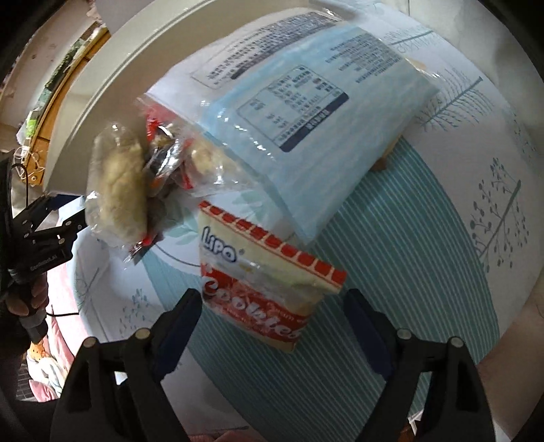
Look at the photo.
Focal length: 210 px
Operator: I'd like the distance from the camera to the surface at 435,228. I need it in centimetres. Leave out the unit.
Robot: 11.3
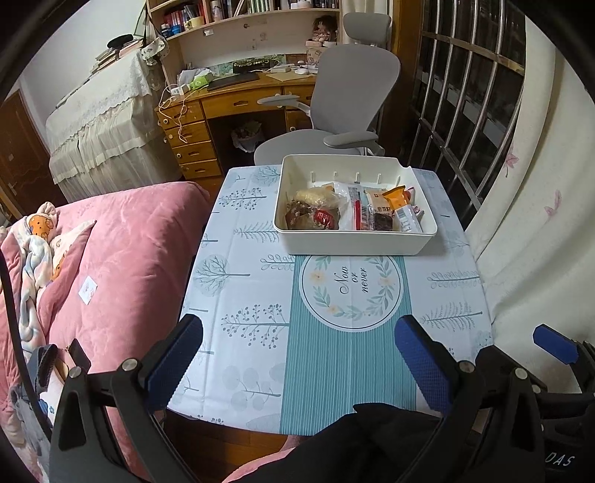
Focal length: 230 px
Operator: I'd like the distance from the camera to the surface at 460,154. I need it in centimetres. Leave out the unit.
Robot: 52.4
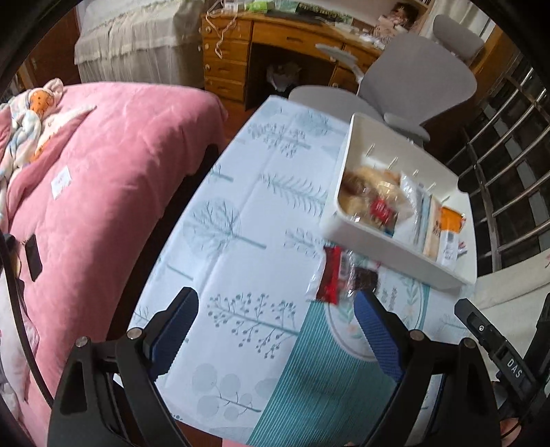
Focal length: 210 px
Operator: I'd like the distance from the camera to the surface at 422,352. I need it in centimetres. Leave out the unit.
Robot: 5.8
